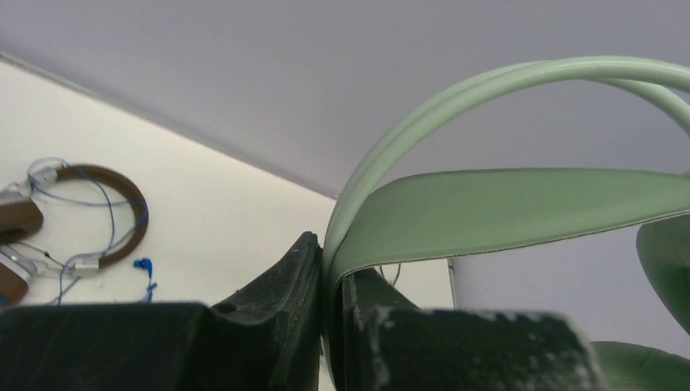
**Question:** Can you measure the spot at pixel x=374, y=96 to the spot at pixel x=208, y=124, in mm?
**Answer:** Roughly 300 mm

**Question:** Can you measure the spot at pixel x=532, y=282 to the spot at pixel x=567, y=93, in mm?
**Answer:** Roughly 521 mm

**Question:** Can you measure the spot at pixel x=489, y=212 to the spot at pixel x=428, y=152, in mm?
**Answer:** Roughly 605 mm

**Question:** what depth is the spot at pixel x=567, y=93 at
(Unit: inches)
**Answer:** Roughly 22.6 in

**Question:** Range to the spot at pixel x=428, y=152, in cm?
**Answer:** Roughly 69.6 cm

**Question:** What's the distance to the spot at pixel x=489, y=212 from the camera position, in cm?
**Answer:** Roughly 10.8 cm

